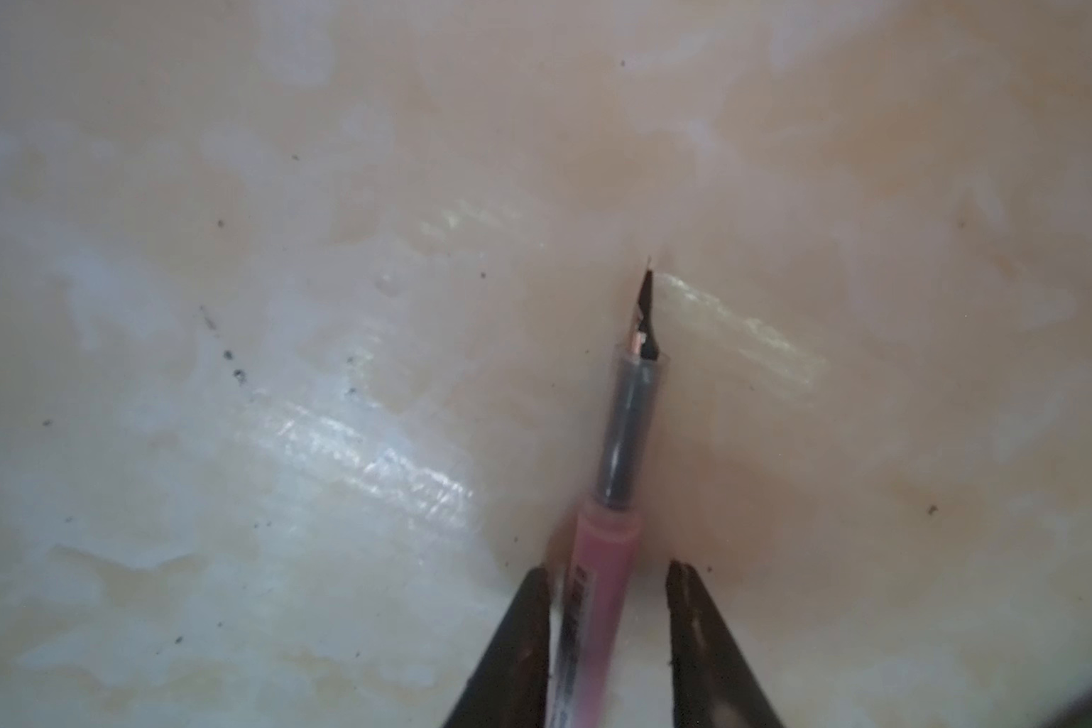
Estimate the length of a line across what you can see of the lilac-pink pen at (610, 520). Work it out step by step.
Physical span ~ 1.2 cm
Opposite edges: (578, 514), (640, 526)
Span in the image = sqrt((640 - 578)**2 + (526 - 514)**2) = 63 px
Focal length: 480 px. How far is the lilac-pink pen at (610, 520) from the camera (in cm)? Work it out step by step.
Depth = focal length * physical span / span in the image = 480 * 1.2 / 63 = 9.1 cm
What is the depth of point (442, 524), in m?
0.095
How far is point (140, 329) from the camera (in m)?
0.086
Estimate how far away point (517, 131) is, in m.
0.081
